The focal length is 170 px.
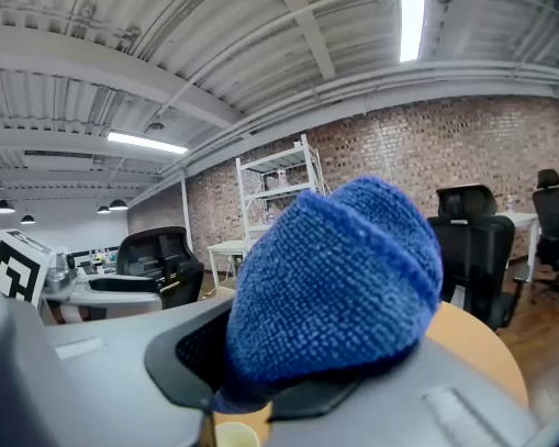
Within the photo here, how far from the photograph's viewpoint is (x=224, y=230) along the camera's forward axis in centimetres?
325.0

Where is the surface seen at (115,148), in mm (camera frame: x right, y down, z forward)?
(-2892, -1316, 1947)

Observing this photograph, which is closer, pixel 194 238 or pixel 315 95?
pixel 315 95

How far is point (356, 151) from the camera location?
2.08 metres

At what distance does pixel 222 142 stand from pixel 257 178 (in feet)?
3.00

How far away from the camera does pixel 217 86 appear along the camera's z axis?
5.654 ft

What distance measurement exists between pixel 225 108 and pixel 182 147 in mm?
915

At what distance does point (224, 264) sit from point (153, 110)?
3095 mm

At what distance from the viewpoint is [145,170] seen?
3.22 meters

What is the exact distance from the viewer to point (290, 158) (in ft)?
6.78

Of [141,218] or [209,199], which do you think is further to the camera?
[141,218]

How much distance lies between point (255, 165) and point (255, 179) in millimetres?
722

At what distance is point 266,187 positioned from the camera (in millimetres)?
2724

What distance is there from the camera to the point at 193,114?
178.0cm

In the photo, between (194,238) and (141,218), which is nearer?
(194,238)

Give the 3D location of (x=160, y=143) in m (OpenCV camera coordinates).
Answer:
(-1.661, -1.134, 1.833)

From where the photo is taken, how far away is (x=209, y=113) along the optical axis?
1.84m
